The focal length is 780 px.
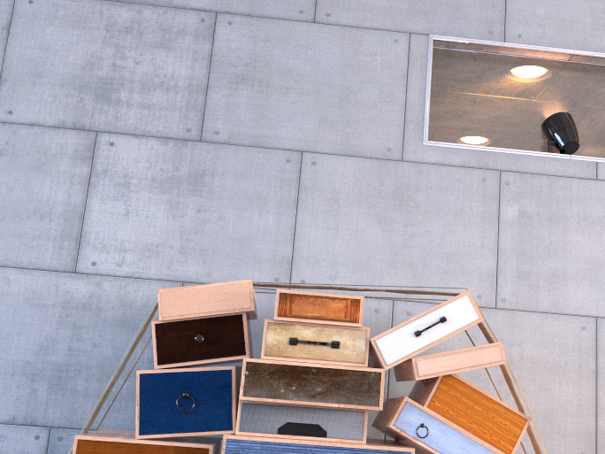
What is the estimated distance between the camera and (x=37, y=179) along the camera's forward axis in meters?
3.81

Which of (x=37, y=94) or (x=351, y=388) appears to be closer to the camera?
(x=351, y=388)

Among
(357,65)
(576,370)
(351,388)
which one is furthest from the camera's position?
(357,65)

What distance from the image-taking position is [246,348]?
119 inches

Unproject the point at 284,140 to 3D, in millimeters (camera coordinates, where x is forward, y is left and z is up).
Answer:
(3889, 89, 431)

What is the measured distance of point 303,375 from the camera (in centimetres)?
289

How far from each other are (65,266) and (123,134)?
696 millimetres

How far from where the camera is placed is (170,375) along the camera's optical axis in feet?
9.79

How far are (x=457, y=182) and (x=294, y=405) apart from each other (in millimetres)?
1507

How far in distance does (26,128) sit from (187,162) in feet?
2.58

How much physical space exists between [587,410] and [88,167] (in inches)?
105

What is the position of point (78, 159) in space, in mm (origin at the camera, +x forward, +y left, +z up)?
(3842, 1079, 325)

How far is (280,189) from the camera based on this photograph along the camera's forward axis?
384 cm

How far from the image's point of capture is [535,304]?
3.76m

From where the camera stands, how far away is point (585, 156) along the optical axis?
4031 mm

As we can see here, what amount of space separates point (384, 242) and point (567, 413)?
1183mm

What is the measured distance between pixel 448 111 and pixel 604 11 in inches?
39.8

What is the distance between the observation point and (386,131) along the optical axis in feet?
12.8

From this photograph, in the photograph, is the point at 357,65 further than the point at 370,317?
Yes

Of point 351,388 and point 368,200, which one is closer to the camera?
point 351,388

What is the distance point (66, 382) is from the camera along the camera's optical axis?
3.63 m

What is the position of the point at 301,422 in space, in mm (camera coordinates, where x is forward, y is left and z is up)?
(2946, 3, -729)

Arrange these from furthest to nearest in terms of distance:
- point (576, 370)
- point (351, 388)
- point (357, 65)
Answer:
point (357, 65) → point (576, 370) → point (351, 388)
